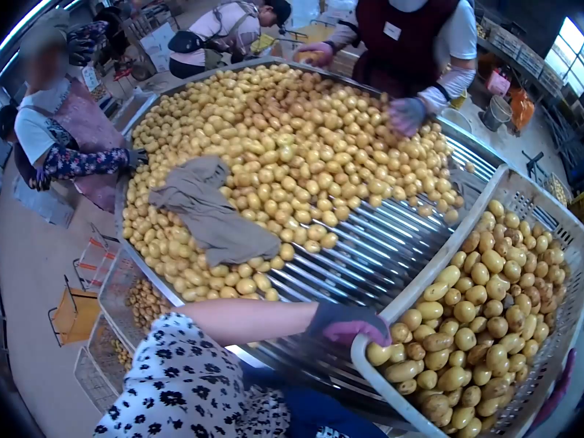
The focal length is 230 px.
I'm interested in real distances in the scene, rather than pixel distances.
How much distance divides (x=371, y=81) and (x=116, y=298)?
153.3 cm

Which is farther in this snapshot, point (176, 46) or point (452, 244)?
point (176, 46)

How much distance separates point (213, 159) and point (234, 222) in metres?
0.199

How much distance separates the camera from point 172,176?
59.6 cm

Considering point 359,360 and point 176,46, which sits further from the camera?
point 176,46

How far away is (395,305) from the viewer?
0.893 ft

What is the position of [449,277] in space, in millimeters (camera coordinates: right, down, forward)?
(274, 105, 315)

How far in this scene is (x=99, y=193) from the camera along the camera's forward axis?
62.7 cm

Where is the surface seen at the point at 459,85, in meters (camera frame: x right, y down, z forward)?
(0.539, -0.428, 0.475)

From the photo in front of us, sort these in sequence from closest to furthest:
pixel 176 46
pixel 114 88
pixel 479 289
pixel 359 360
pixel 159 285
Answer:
1. pixel 359 360
2. pixel 479 289
3. pixel 159 285
4. pixel 176 46
5. pixel 114 88

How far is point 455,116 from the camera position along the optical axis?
1352 mm

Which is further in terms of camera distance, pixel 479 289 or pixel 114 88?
pixel 114 88

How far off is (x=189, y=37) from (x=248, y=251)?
1.287 metres

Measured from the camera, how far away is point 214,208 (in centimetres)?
52.6

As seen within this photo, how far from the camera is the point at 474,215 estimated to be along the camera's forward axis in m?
0.295

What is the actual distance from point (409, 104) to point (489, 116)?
2.635 meters

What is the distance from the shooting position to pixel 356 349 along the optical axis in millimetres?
253

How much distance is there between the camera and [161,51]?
2.098 meters

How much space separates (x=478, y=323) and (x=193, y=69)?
157.2 cm

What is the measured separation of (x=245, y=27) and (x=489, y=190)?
4.596ft

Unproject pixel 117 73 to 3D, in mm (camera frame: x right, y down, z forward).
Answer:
(-2119, -1709, 1641)

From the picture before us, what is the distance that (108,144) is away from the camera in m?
0.617

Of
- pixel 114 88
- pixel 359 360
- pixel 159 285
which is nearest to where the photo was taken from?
pixel 359 360
